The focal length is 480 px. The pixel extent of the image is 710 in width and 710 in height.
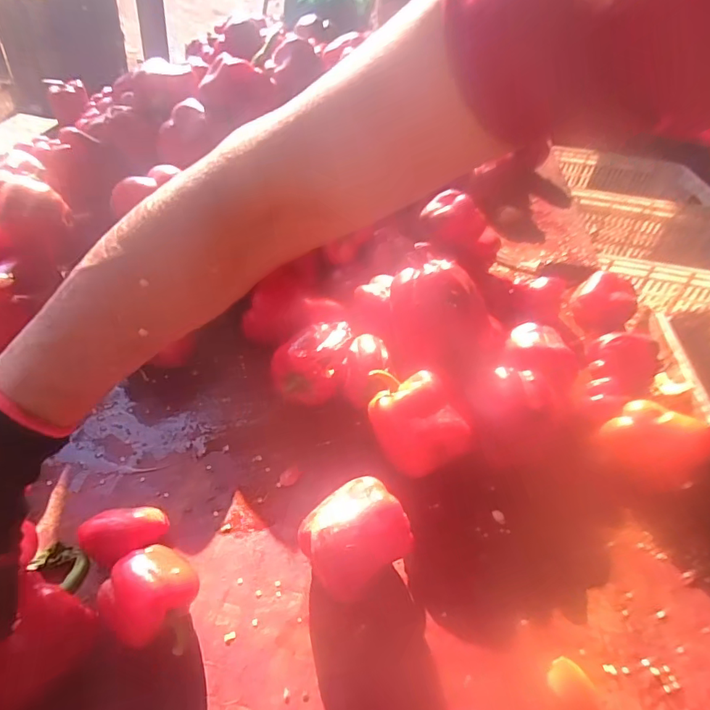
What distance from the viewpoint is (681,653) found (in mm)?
420

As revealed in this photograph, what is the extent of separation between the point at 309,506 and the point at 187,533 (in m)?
0.115

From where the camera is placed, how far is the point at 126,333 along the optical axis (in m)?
0.241

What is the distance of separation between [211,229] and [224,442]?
301mm

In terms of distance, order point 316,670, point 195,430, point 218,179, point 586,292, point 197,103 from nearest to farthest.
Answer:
point 218,179 < point 316,670 < point 195,430 < point 197,103 < point 586,292

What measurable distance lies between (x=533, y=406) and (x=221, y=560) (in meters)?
0.331

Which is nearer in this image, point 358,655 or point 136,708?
point 136,708

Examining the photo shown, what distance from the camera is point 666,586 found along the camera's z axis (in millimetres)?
464

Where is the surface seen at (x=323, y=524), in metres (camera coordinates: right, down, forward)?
(-0.026, 0.134, 0.380)

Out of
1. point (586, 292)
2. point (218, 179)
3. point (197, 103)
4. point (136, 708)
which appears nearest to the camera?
point (218, 179)

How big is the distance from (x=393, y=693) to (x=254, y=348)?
0.378m

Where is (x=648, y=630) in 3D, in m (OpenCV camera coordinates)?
(0.245, 0.233, 0.429)

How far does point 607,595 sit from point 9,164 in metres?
0.927

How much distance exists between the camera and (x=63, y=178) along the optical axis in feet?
1.912

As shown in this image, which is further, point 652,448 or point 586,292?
point 586,292

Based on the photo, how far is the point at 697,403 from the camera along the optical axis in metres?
0.753

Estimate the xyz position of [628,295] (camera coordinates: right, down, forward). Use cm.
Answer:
(39.2, -8.6, 73.7)

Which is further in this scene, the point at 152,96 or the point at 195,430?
the point at 152,96

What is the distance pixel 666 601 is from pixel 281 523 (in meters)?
0.350

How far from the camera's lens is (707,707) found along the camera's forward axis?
1.289ft

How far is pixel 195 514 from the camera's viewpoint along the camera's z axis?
0.437 metres

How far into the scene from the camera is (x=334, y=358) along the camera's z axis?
553 mm

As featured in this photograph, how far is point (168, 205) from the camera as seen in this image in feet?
0.784
